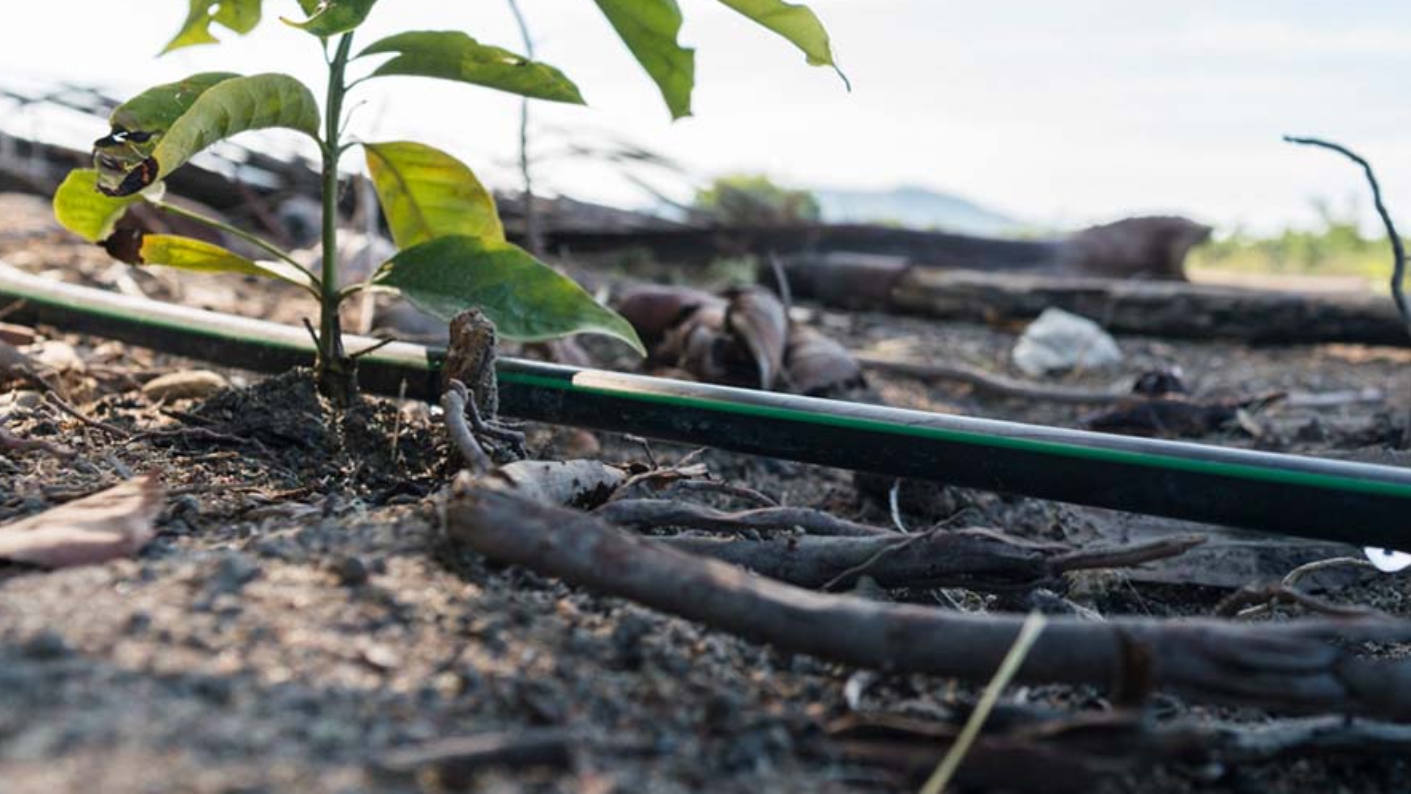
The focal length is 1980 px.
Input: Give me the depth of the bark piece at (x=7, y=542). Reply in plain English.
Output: 23.1 inches from the camera.
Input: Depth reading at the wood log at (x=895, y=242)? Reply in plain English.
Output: It's 59.1 inches away.
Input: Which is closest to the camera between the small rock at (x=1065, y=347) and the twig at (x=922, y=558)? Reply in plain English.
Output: The twig is closer.
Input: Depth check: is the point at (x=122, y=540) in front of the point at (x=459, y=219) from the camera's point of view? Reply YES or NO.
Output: YES
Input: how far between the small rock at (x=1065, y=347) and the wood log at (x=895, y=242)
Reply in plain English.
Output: Approximately 11.5 inches.
